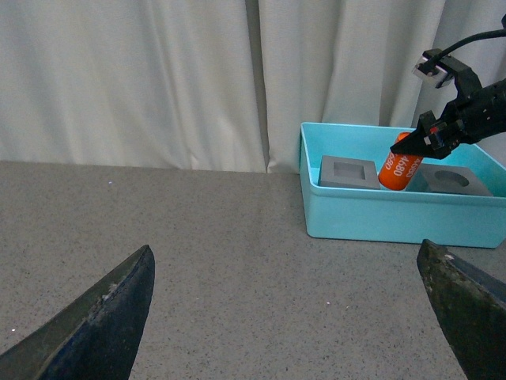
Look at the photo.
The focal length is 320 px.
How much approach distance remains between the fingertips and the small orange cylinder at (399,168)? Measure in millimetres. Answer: Approximately 361 millimetres.
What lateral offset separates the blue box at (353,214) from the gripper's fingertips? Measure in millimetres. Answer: Roughly 140 millimetres to the right for the blue box at (353,214).
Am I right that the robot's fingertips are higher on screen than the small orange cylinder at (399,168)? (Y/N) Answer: N.
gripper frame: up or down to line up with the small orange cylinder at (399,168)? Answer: In the end effector's frame, the vertical direction toward the small orange cylinder at (399,168) is down.
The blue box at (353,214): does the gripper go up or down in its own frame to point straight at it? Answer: In the tool frame, pointing straight at the blue box at (353,214) requires the gripper to move down.
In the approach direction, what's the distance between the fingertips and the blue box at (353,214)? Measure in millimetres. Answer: About 310 millimetres.
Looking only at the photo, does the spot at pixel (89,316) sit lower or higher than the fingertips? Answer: The spot at pixel (89,316) is lower in the photo.
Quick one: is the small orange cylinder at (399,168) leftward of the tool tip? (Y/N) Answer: N
